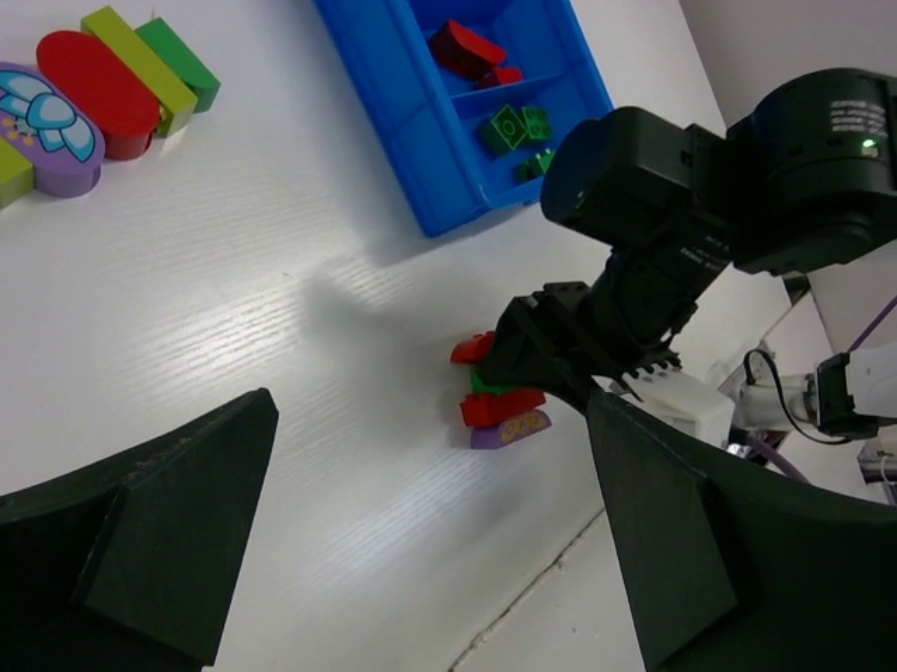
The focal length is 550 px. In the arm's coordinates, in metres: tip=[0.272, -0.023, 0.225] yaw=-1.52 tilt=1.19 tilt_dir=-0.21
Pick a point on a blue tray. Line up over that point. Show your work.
Blue tray: at (428, 112)
Where the gripper would land: (238, 443)
Error right in the image ~ 0.094 m
Error up in the image ~ 0.226 m
Image right, in the arm's axes = (cos(yaw), sin(yaw)) = (cos(-1.52), sin(-1.52)) = (0.051, -0.999)
Image up, in the arm's axes = (-sin(yaw), cos(yaw)) = (0.999, 0.051)
Move = error right * image right + error up * image up = 0.094 * (0.051, -0.999) + 0.226 * (0.999, 0.051) = (0.231, -0.082) m
Goal = tip + move = (0.272, -0.023) + (0.231, -0.082) = (0.503, -0.105) m
Length of the move = sqrt(0.231**2 + (-0.082)**2) = 0.245 m
Lined up before moving (within 0.02 m)? 0.245 >= 0.02, so no
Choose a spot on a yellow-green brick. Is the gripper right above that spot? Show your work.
Yellow-green brick: at (104, 24)
Where the gripper would land: (238, 443)
Error right in the image ~ -0.098 m
Error up in the image ~ 0.223 m
Image right, in the arm's axes = (cos(yaw), sin(yaw)) = (cos(-1.52), sin(-1.52)) = (0.051, -0.999)
Image up, in the arm's axes = (-sin(yaw), cos(yaw)) = (0.999, 0.051)
Move = error right * image right + error up * image up = -0.098 * (0.051, -0.999) + 0.223 * (0.999, 0.051) = (0.218, 0.109) m
Goal = tip + move = (0.272, -0.023) + (0.218, 0.109) = (0.490, 0.086) m
Length of the move = sqrt(0.218**2 + 0.109**2) = 0.244 m
Lined up (within 0.02 m)? 0.244 >= 0.02, so no
